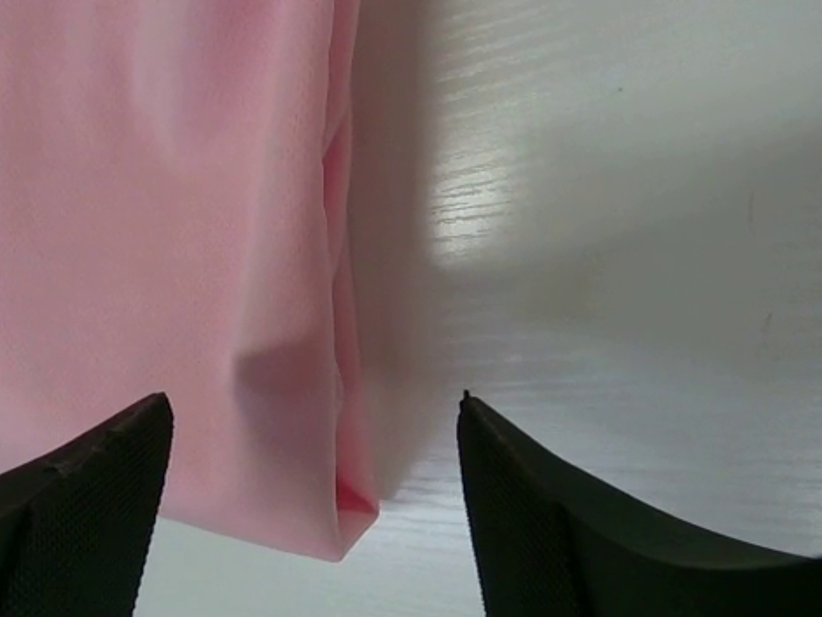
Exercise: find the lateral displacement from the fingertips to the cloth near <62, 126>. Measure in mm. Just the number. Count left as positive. 76
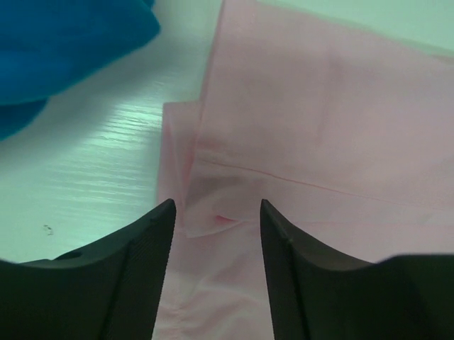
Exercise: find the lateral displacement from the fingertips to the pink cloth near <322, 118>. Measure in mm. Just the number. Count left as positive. -67
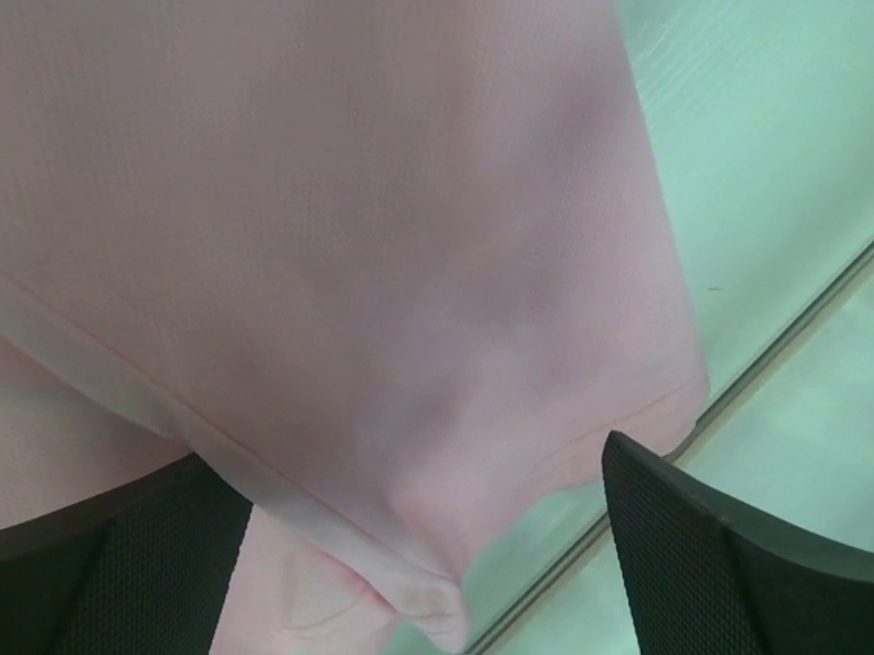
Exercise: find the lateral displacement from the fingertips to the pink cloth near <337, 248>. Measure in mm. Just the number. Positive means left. 19
